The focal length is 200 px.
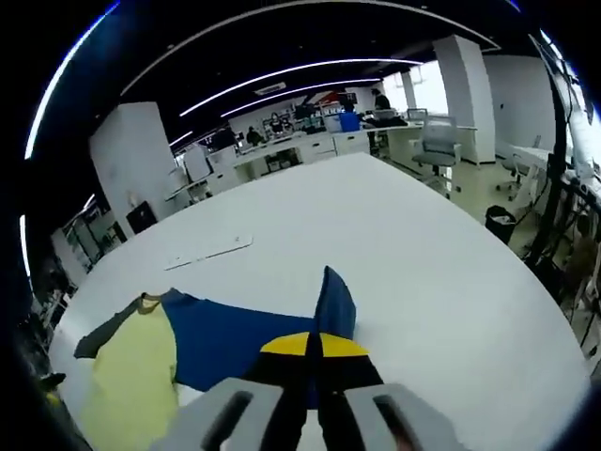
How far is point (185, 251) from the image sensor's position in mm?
486

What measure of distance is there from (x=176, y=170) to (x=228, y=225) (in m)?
2.275

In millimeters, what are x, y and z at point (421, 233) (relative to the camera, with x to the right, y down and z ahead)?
(189, -10, 300)

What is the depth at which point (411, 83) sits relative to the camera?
135.34 inches

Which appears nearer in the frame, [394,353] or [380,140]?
[394,353]

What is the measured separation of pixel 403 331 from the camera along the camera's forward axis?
6.76 inches

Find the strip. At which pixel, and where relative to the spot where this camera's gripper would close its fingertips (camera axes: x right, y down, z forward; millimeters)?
(206,254), offset (-267, -20, 310)

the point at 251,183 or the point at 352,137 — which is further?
the point at 352,137

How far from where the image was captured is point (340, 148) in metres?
2.009

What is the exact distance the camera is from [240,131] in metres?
5.085

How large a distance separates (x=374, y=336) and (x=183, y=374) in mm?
243

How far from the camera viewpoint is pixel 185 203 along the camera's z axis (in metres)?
2.599

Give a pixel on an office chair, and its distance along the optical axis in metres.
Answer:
(437, 150), 1.824 metres

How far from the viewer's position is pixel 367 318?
0.205 m

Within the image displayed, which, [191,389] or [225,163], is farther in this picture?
[225,163]

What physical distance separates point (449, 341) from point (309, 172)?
2.423 feet

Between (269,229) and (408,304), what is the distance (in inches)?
13.26

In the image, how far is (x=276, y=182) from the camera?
77.2 cm

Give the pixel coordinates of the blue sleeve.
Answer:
(230,344)

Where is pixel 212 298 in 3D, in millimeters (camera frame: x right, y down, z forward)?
(-171, 103, 307)
